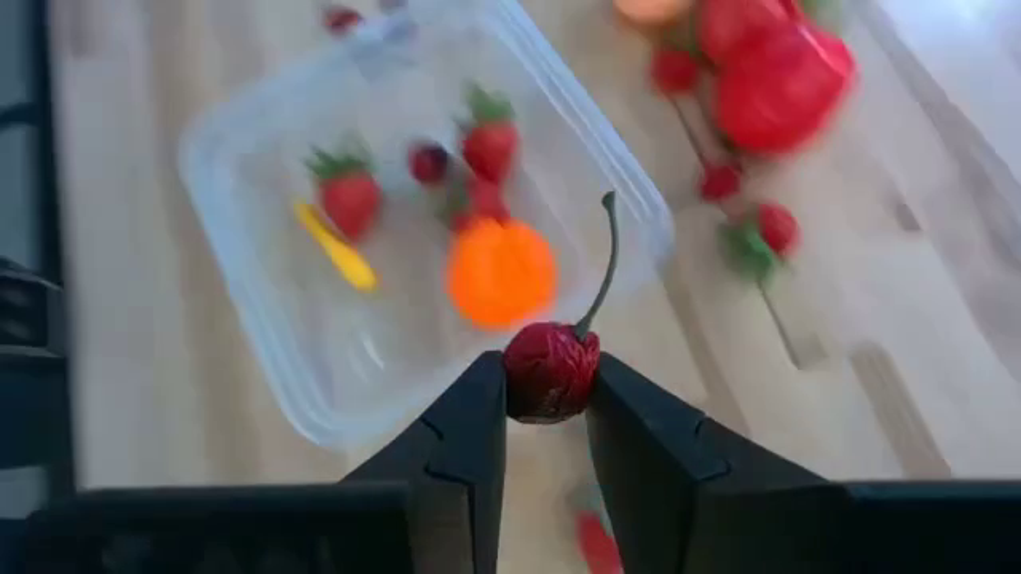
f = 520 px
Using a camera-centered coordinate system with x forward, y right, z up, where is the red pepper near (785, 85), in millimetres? (235, 127, 92)
